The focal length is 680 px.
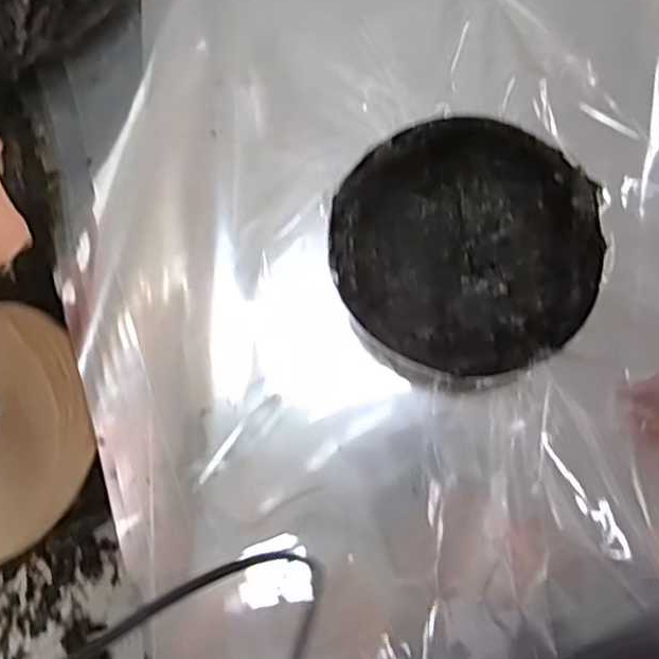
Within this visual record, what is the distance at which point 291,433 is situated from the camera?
491 millimetres

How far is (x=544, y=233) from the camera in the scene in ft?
1.465

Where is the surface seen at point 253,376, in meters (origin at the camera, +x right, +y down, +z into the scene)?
(-0.051, 0.027, 0.484)

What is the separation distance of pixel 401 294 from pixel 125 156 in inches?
8.84

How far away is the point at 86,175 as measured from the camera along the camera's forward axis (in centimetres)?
49.1

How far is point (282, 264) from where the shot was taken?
48.2 cm

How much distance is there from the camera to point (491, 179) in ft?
1.497

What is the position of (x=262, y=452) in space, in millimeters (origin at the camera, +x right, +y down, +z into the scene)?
(-44, 79, 486)

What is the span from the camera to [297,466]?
492mm

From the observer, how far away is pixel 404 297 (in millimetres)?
451

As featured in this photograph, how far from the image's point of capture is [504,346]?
423 mm

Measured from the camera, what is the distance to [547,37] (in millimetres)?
483

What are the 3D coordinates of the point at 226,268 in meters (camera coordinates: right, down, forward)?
(-0.070, -0.047, 0.475)
